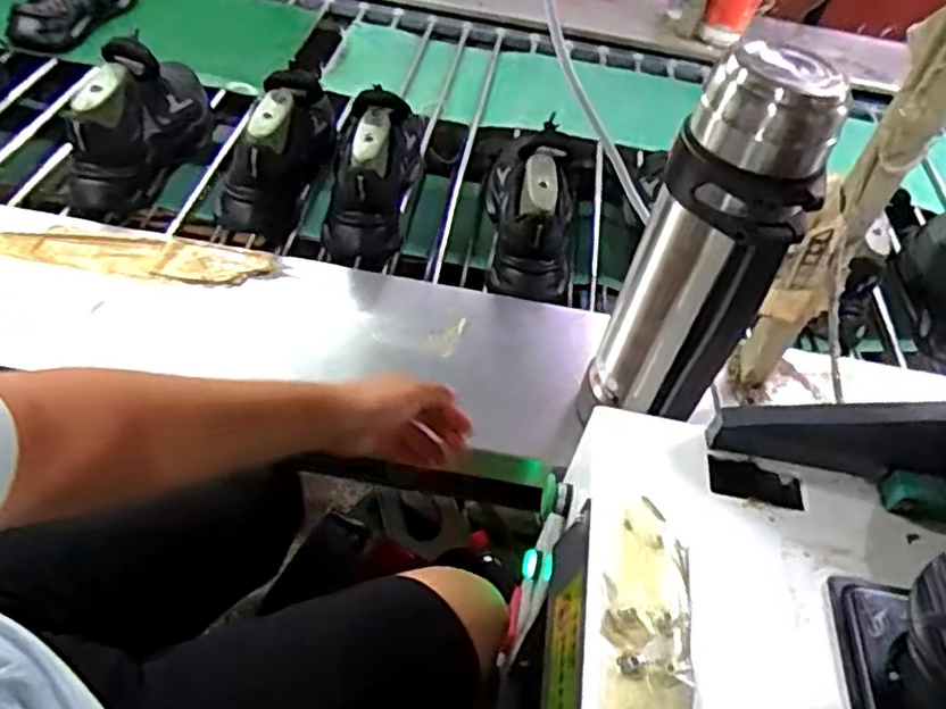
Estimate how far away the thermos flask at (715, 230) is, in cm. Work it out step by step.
Edge pixels: (796, 47), (655, 415)
True size parallel to the image plane ≈ 34.1 cm
Size in pixels = √((796 - 655)² + (415 - 47)²) = 394 px
Focal length ≈ 730 px
Depth = focal length × true size / size in pixels = 730 × 34.1 / 394 = 63.2 cm
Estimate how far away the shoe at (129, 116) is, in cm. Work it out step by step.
Edge pixels: (121, 36), (121, 219)
True size parallel to the image plane ≈ 24.1 cm
Size in pixels = 219 - 36 = 183 px
Depth = focal length × true size / size in pixels = 730 × 24.1 / 183 = 96.1 cm
